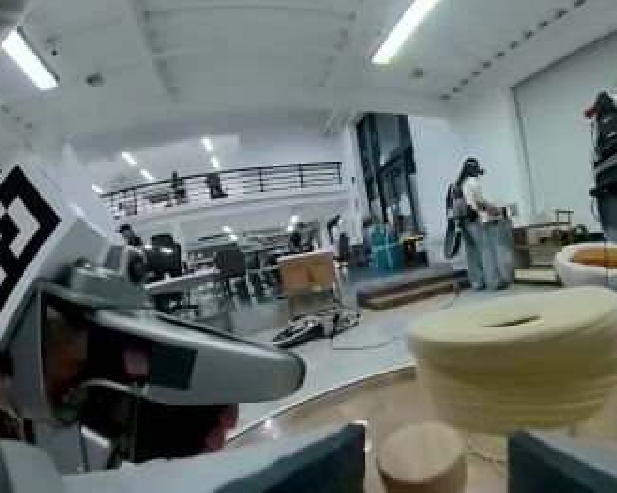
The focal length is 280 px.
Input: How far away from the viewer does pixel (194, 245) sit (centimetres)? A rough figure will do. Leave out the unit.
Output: 966
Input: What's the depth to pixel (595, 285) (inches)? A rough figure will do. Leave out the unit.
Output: 56
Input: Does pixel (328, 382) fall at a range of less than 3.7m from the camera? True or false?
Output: true
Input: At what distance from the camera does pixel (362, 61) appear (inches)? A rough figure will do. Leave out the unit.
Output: 131
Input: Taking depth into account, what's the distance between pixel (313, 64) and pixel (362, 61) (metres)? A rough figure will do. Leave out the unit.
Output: 0.60
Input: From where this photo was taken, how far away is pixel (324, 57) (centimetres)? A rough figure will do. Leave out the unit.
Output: 329
